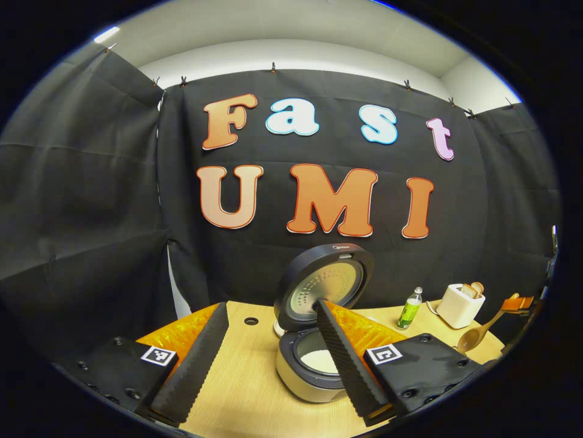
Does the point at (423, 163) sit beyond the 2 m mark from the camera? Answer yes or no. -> No
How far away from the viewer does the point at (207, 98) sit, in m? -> 0.772 m.
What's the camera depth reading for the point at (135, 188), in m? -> Its depth is about 0.657 m.
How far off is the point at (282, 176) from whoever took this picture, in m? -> The point at (282, 176) sits about 0.794 m away.
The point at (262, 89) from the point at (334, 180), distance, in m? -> Close to 0.632 m.
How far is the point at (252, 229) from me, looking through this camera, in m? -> It's 0.841 m away.
